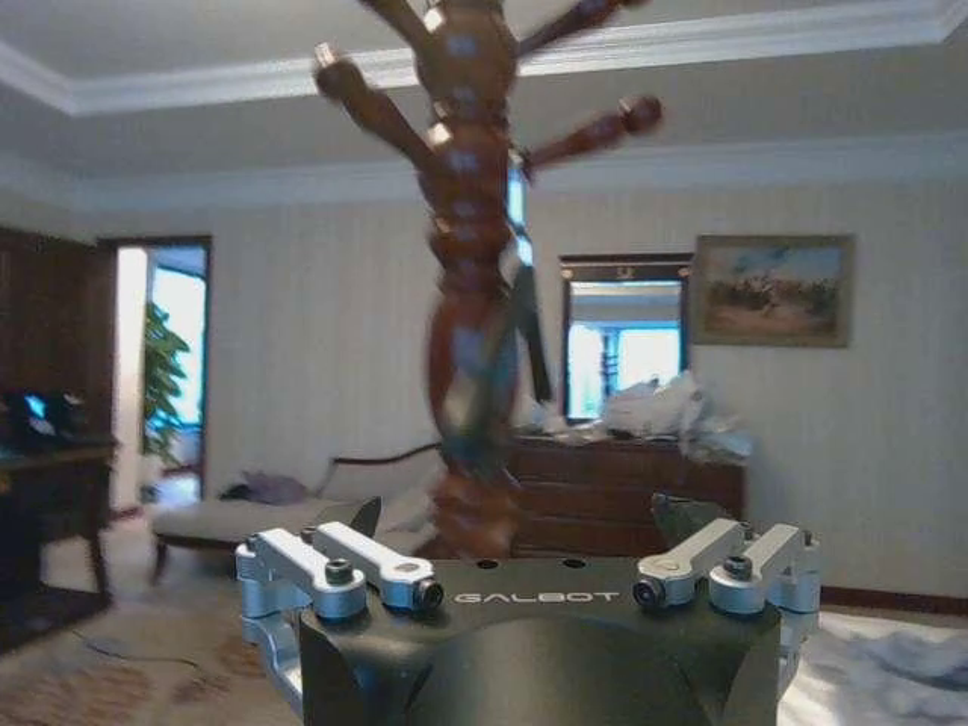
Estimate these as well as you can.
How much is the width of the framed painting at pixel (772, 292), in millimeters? Somewhere near 832 millimeters.
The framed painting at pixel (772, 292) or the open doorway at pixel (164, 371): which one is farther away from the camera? It's the open doorway.
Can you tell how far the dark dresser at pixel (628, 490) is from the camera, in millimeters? About 2950 millimeters from the camera.
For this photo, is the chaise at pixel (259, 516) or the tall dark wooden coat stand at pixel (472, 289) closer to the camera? I'd say the tall dark wooden coat stand.
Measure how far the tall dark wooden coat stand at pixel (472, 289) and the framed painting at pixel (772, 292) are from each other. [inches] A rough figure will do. I'd say 128 inches.
